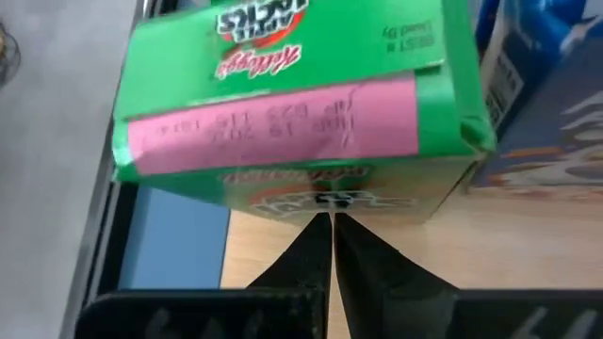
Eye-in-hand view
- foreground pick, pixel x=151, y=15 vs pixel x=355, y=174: Pixel x=355, y=174.
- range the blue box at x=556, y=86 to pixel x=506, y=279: 114 mm.
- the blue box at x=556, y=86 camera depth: 60 mm.
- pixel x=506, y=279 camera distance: 141 mm.
